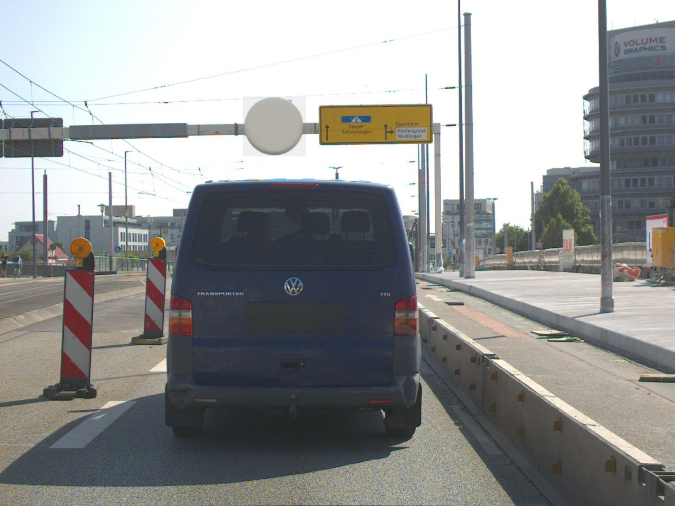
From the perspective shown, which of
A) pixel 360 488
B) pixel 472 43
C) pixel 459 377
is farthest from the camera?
pixel 472 43

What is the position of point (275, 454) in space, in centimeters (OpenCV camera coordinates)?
(-43, 139, 1006)

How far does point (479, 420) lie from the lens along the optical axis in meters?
12.1

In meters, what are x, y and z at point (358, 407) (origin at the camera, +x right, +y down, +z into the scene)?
(0.14, 1.04, 9.76)

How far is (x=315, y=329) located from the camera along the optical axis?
389 inches

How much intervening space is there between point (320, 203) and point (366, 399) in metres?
1.37

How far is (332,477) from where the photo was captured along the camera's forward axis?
925cm

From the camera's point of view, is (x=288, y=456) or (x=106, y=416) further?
(x=106, y=416)

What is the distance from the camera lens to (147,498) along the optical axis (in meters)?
8.46

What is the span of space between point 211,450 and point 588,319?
14.7 meters

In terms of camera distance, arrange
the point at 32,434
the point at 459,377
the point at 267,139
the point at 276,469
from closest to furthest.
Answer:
1. the point at 276,469
2. the point at 32,434
3. the point at 459,377
4. the point at 267,139

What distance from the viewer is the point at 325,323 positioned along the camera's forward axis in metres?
9.88

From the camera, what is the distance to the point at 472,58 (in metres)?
57.0

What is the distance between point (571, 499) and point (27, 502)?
3102 mm

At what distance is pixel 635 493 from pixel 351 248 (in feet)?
12.6

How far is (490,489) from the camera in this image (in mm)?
8859

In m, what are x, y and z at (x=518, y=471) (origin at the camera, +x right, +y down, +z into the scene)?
(1.19, 1.43, 9.50)

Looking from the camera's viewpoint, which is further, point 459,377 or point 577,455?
point 459,377

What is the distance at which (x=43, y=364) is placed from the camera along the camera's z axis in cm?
1682

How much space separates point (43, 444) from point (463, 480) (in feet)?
10.7

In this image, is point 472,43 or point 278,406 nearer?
point 278,406

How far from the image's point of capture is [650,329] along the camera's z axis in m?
21.2

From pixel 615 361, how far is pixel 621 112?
25.2ft
